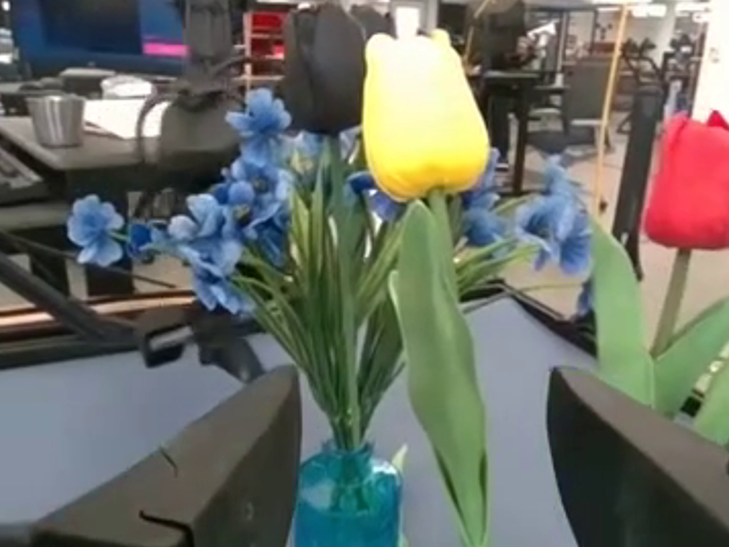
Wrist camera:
Operator: farther from camera: the point at column 429, row 401 than the point at column 205, row 541?
Options: No | Yes
Robot: Yes
Operator: Camera distance of the upright yellow tulip at column 423, row 109?
Options: 0.364 m | 0.094 m | 0.185 m | 0.048 m
Robot: 0.185 m
Operator: Range to the point at column 544, row 427?
Options: 0.600 m | 1.001 m
Robot: 0.600 m
Operator: how far away is the point at column 272, row 425 from the camera in this shot
Options: 0.199 m | 0.300 m | 0.087 m | 0.132 m
Robot: 0.087 m
Operator: How far are the point at column 346, row 470 and the upright yellow tulip at column 423, row 109 from each other?
Options: 0.165 m | 0.244 m | 0.111 m | 0.075 m
Robot: 0.244 m
Operator: distance from the point at column 205, row 541 to the point at column 429, row 401?
Options: 0.122 m | 0.040 m | 0.023 m | 0.070 m
Robot: 0.122 m
Operator: The point at column 346, row 470 is how far from the camera?
Options: 0.172 m | 0.371 m | 0.117 m | 0.252 m
Robot: 0.371 m
